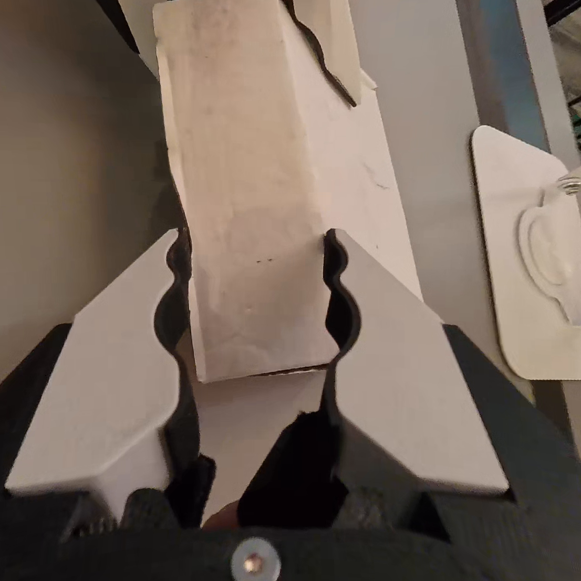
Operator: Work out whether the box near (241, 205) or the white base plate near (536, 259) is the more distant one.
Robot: the white base plate
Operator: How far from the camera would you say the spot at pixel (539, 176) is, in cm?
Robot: about 43.4 centimetres
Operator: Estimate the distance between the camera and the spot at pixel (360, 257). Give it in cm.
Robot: about 11.7 centimetres
